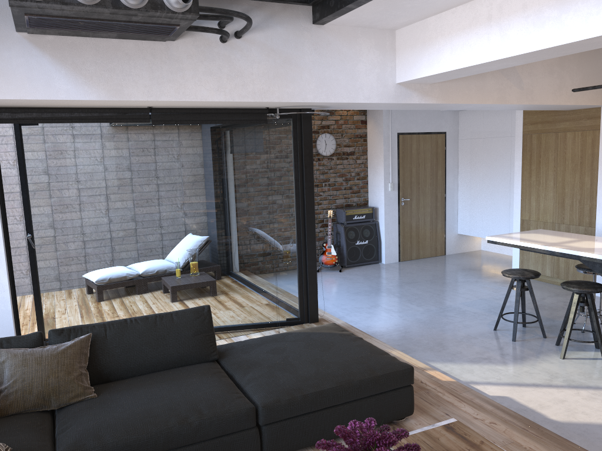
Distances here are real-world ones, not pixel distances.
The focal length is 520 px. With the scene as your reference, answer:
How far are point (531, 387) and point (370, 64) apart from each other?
291 centimetres

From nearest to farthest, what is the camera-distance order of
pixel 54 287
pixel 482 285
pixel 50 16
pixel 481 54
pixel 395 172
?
1. pixel 50 16
2. pixel 481 54
3. pixel 54 287
4. pixel 482 285
5. pixel 395 172

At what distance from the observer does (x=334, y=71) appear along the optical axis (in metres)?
4.31

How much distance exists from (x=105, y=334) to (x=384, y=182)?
6.06 meters

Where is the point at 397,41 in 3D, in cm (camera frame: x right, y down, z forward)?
(84, -166, 451)

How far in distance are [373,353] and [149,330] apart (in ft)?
4.56

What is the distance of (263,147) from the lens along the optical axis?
4.82 metres

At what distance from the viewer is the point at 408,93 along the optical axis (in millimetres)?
4651

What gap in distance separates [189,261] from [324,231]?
398cm

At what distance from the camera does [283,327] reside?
5103mm

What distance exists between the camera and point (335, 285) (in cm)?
731

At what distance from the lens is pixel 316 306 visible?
16.7 ft

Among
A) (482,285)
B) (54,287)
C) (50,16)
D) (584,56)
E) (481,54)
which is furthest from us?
(482,285)

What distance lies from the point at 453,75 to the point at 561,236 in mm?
2229

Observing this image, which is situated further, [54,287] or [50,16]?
[54,287]

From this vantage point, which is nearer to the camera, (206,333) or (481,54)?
(206,333)

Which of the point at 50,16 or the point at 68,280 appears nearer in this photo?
the point at 50,16

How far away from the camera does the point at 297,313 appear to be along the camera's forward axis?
16.7 feet

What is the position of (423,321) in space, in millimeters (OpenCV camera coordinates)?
(1324, 952, 5632)

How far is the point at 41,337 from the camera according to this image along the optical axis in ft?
9.63

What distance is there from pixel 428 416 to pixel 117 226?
3106mm

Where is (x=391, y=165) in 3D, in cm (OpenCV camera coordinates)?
(147, -110, 843)

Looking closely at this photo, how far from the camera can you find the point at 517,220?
7.31 m
